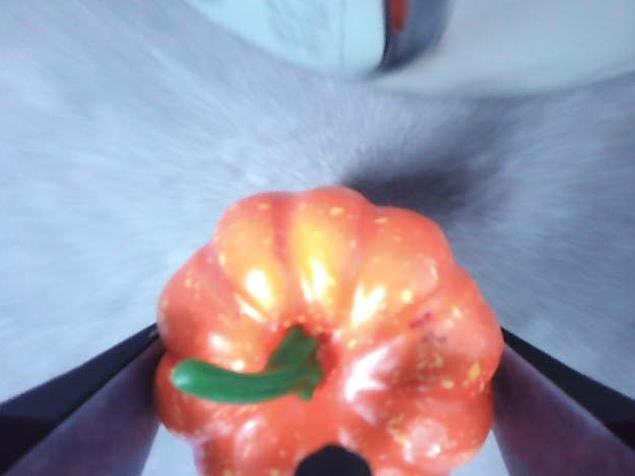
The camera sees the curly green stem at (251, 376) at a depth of 3.0 inches.
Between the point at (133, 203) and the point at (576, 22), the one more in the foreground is the point at (576, 22).
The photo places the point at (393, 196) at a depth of 6.7 inches.
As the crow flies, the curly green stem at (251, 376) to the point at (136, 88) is 5.4 inches.
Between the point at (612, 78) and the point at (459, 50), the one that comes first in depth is the point at (459, 50).
